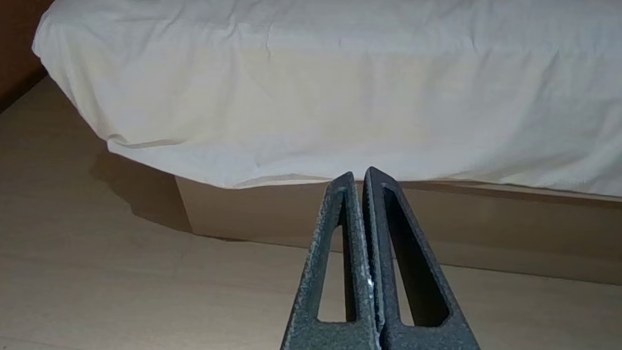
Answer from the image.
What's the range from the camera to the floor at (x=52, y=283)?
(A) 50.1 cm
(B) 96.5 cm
(B) 96.5 cm

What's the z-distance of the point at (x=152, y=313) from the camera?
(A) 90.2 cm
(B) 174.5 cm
(A) 90.2 cm

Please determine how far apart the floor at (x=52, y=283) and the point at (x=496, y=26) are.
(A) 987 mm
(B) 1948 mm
(A) 987 mm

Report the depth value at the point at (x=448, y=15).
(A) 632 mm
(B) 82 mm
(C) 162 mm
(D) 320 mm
(A) 632 mm

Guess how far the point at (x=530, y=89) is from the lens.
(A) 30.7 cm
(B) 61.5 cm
(B) 61.5 cm

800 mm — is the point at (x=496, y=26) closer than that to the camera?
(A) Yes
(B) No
(A) Yes

